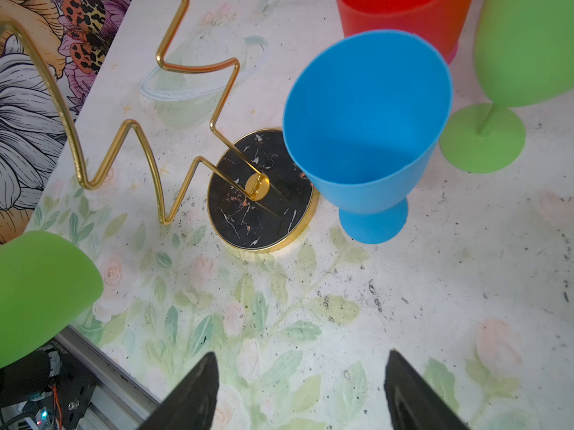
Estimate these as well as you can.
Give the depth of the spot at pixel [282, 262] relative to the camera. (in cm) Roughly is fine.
Approx. 30 centimetres.
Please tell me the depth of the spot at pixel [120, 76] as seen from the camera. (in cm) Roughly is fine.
Approx. 54 centimetres.
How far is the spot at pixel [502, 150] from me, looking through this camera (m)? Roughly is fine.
Approx. 0.23 metres.
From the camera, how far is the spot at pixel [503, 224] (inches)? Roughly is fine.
Approx. 9 inches.
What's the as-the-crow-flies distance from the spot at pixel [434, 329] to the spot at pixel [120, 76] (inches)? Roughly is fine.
Approx. 27 inches.
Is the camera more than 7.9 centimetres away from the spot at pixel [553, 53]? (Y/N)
Y.
